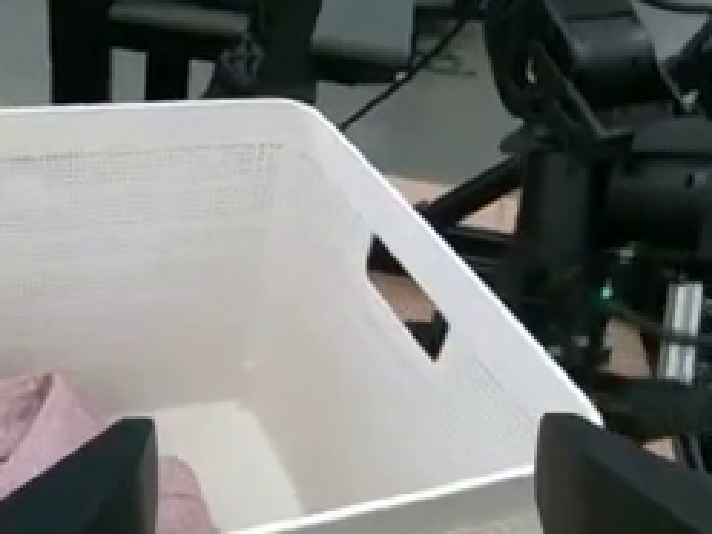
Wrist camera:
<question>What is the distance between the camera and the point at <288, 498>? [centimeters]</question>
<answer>56.8 centimeters</answer>
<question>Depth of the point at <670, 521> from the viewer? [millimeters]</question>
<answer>80 millimeters</answer>
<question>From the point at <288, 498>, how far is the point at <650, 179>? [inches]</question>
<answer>11.0 inches</answer>
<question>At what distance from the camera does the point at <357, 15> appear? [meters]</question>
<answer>1.193 meters</answer>
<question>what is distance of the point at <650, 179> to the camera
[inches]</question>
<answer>18.0 inches</answer>
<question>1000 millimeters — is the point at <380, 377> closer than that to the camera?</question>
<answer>Yes</answer>
